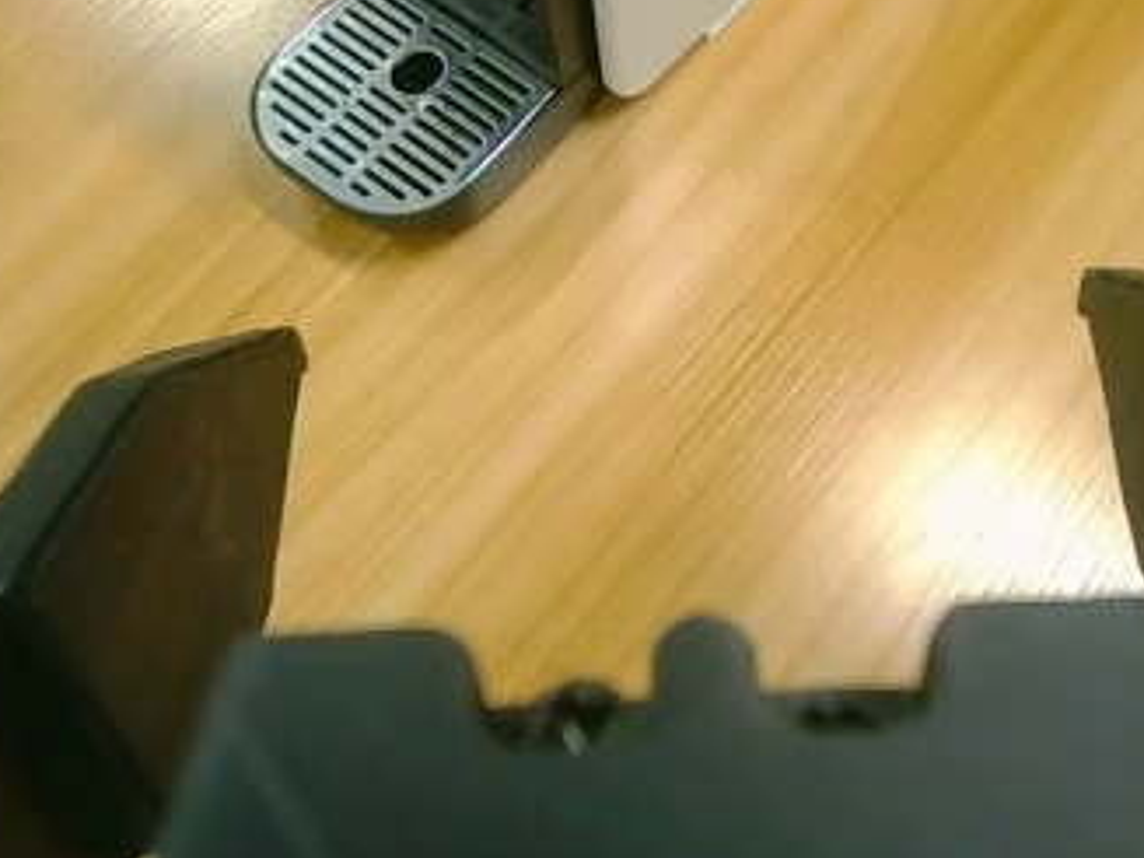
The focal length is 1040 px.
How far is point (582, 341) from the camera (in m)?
0.337
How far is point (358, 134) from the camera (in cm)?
33.2
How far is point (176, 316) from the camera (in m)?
0.338
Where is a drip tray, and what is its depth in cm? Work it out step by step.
Location: (407, 117)
Opposite edges: (286, 46), (517, 178)
Apparent span = √((517 − 286)² + (178 − 46)²) = 266 px
Real span ≈ 8.8 cm
Distance = focal length × real span ÷ apparent span = 1040 × 8.8 ÷ 266 = 34.4 cm
